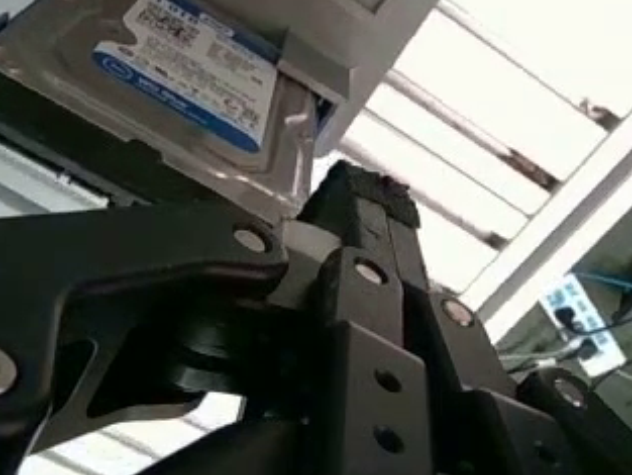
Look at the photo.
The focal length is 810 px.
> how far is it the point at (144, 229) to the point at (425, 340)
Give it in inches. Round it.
2 inches.
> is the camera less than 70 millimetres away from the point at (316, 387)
No.
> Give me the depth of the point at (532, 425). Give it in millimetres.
99 millimetres.
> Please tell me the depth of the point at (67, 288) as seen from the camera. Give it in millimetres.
87 millimetres.
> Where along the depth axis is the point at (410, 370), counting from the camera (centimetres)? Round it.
10 centimetres.
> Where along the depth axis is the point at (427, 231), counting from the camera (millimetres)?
409 millimetres.
